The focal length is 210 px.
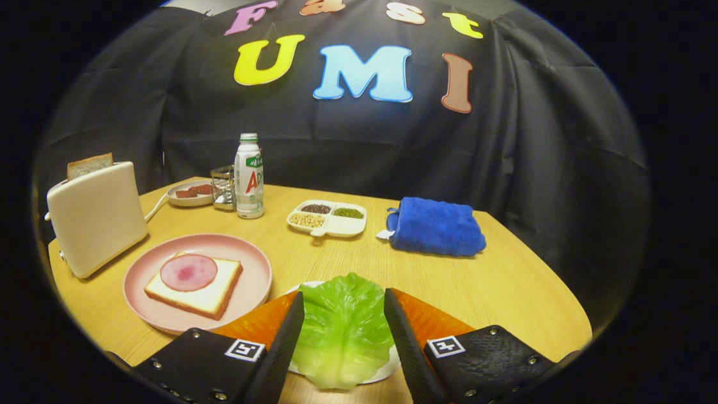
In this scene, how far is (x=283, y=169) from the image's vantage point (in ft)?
2.317

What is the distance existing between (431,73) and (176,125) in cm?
103.1

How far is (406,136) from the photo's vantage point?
26.76 inches

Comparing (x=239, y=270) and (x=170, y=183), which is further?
(x=170, y=183)

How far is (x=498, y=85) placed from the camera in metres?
0.537

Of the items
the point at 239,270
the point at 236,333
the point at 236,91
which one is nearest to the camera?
the point at 236,333

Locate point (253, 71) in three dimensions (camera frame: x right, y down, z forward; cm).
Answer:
(-35.9, -53.9, 53.5)

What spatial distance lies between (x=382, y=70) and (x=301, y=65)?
0.269 m

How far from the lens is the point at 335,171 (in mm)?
718

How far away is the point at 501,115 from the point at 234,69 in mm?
1004

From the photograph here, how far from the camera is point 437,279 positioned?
0.260m

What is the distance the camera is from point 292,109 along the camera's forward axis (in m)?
0.620

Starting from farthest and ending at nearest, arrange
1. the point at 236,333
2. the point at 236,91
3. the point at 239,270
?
the point at 236,91 > the point at 239,270 > the point at 236,333

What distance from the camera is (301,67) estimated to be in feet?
1.810

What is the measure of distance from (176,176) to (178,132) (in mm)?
236

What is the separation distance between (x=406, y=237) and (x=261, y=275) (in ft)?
0.709

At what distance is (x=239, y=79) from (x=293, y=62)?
8.26 inches

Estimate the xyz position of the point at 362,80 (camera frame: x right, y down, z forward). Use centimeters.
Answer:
(2.0, -45.9, 58.9)

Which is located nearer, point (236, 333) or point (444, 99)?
point (236, 333)

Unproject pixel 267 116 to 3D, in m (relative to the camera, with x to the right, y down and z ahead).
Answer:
(-0.308, -0.340, 0.623)

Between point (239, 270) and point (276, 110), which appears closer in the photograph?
point (239, 270)

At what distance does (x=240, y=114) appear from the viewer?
60.7cm

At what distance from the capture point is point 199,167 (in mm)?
677
